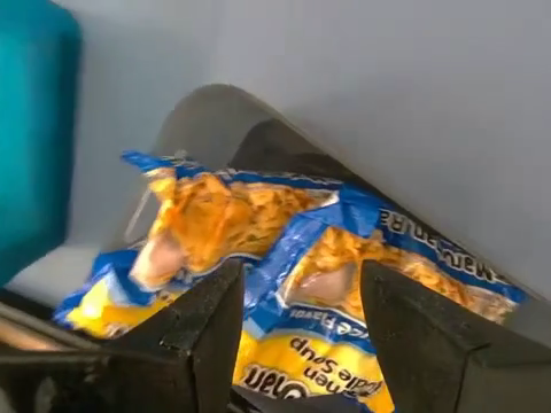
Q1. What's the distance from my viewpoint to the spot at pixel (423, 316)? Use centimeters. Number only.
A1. 7.1

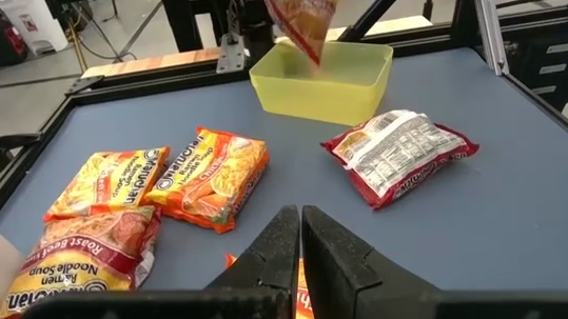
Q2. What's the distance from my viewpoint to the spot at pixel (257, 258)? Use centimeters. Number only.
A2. 7.0

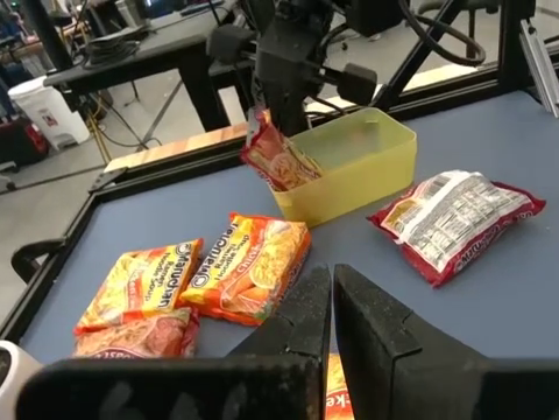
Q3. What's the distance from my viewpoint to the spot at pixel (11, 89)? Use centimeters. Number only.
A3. 376.3

